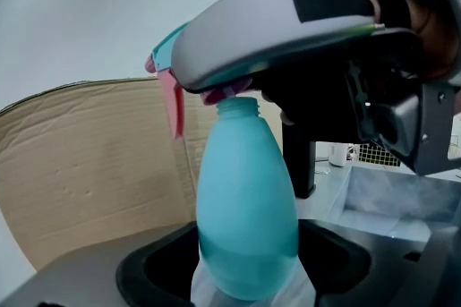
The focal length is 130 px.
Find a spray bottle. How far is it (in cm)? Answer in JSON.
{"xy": [246, 223], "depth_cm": 5.9}
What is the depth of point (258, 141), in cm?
6.3
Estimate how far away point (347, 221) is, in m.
0.307
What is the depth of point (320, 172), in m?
0.336
